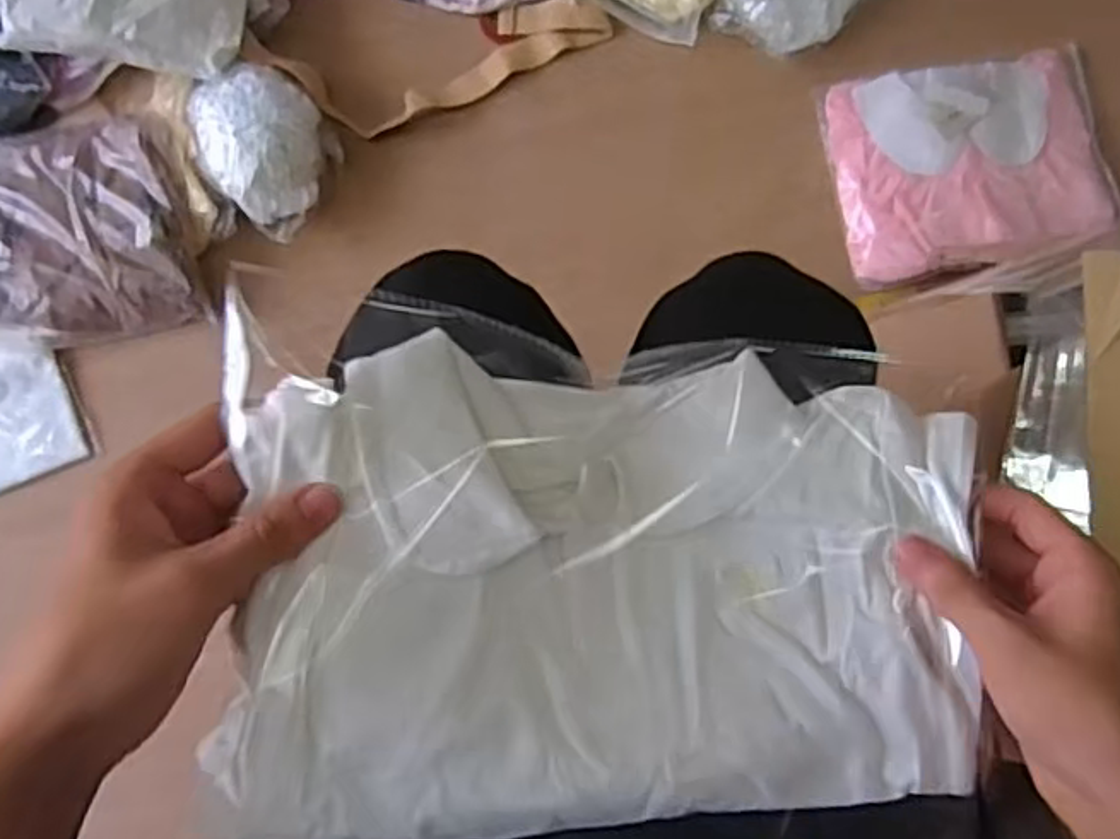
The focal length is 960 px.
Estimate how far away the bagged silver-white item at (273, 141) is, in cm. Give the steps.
Endpoints: (195, 85), (316, 206)
Physical size ≈ 18.5 cm
Size in the image = √((316 − 195)² + (206 − 85)²) = 171 px
Depth = focal length × physical size ÷ size in the image = 960 × 18.5 ÷ 171 = 103.9 cm
